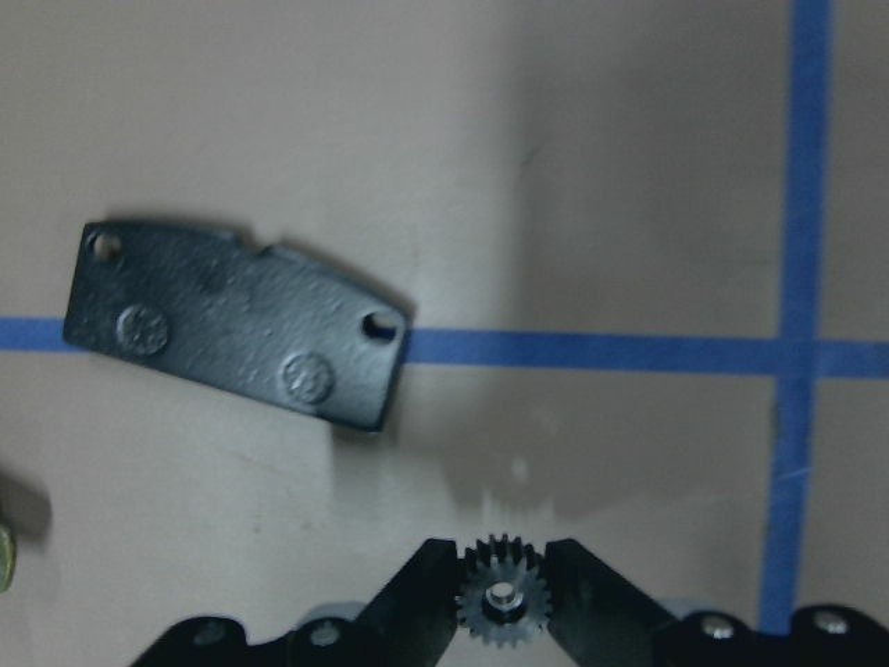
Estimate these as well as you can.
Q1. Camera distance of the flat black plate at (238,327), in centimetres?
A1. About 16.8 centimetres

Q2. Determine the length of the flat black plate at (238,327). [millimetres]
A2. About 90 millimetres

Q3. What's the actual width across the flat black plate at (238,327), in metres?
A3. About 0.039 metres

